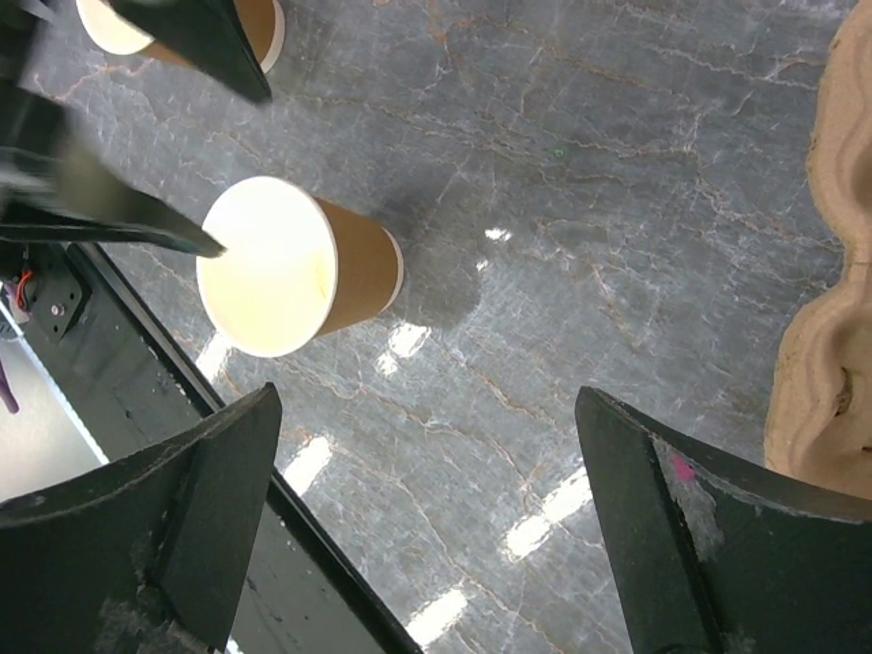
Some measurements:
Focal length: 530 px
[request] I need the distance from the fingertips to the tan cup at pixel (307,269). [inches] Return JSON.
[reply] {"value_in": 8.6}
